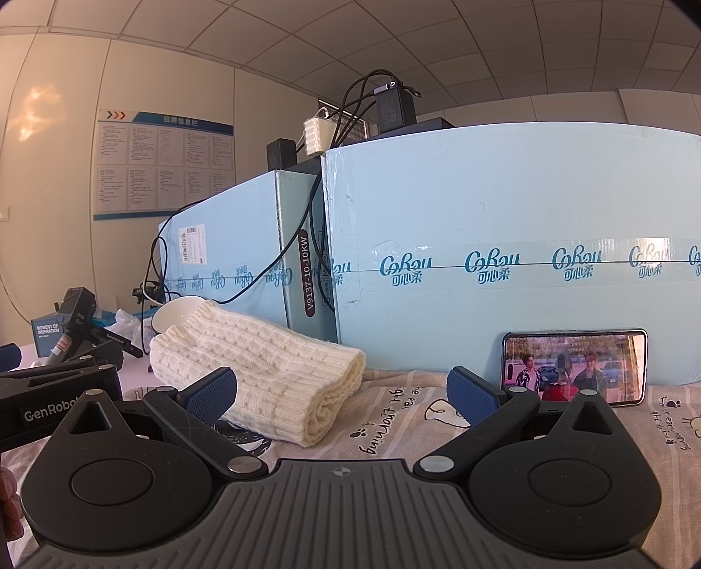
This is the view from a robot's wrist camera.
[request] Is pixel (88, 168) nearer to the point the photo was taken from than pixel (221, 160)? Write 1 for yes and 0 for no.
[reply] 1
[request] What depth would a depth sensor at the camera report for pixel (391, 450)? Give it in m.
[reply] 0.22 metres
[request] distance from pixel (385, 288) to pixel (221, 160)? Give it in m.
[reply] 2.44 metres
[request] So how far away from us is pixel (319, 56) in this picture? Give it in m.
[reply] 2.36 metres
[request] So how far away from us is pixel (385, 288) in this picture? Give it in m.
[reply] 0.33 metres
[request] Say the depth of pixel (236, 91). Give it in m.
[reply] 2.37 metres
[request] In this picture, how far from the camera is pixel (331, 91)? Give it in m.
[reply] 3.10 metres
